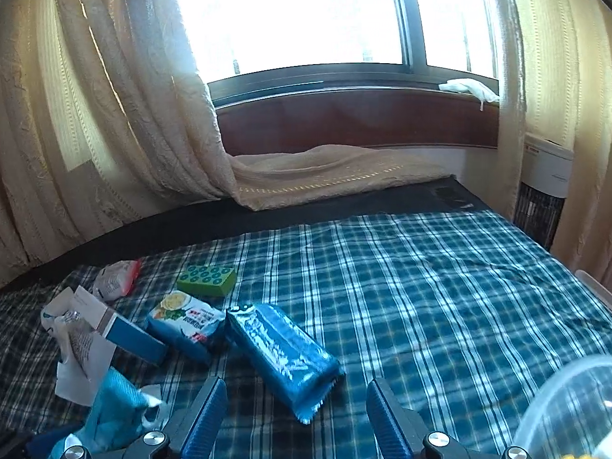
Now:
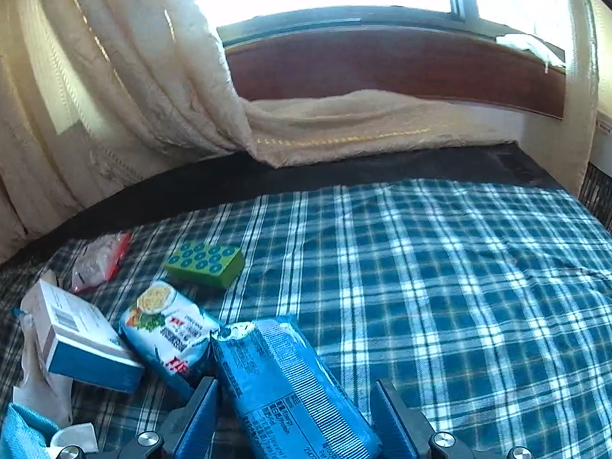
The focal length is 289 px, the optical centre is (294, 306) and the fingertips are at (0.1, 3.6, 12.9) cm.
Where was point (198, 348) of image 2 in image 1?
[212, 326]
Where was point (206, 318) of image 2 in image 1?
[215, 310]
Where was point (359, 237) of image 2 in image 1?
[317, 259]
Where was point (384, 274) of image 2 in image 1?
[334, 280]
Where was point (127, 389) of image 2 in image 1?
[156, 361]
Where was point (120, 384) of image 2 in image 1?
[152, 357]
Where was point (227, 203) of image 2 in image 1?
[218, 239]
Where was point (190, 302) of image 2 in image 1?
[202, 302]
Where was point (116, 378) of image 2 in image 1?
[150, 352]
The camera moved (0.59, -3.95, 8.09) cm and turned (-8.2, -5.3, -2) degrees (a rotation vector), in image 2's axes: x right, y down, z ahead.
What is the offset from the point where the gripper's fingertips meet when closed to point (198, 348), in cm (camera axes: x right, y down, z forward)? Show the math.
Same point in image 1: (212, 326)
Lens distortion: small
Corrected for the turn = (212, 326) rotated by (8.2, 5.3, 2) degrees = (240, 282)
Shift in y = 282 - 348 = -66 px
Pixels from centre = 282 - 306 = -24 px
Depth = (focal length × move down - pixels from centre × move ahead) / shift = (289 × (-3.95) - (-24) × 8.09) / (-66) = (-1141.55 - (-194.16)) / (-66) = -947.39 / (-66) = 14.4 cm
Right of the camera ≈ -5.0 cm
Down from the camera ≈ 2.2 cm
From the fingertips = (right, down, depth) - fingertips = (-5.0, 2.2, 14.4) - (0.1, 3.6, 12.9) = (-5.1, -1.4, 1.5) cm
Between the fingers? no
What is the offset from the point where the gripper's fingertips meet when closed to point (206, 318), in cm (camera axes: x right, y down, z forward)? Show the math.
Same point in image 1: (215, 310)
Lens distortion: small
Corrected for the turn = (215, 310) rotated by (8.2, 5.3, 2) degrees = (243, 266)
Shift in y = 266 - 318 = -52 px
Pixels from centre = 266 - 306 = -40 px
Depth = (focal length × move down - pixels from centre × move ahead) / shift = (289 × (-3.95) - (-40) × 8.09) / (-52) = (-1141.55 - (-323.6)) / (-52) = -817.95 / (-52) = 15.7 cm
Right of the camera = (x - centre x) × depth / focal length = (206 - 294) × 15.7 / 289 = -4.8 cm
Down from the camera = (y - centre y) × depth / focal length = (318 - 306) × 15.7 / 289 = 0.7 cm
From the fingertips = (right, down, depth) - fingertips = (-4.8, 0.7, 15.7) - (0.1, 3.6, 12.9) = (-4.9, -2.9, 2.8) cm
Between the fingers? no
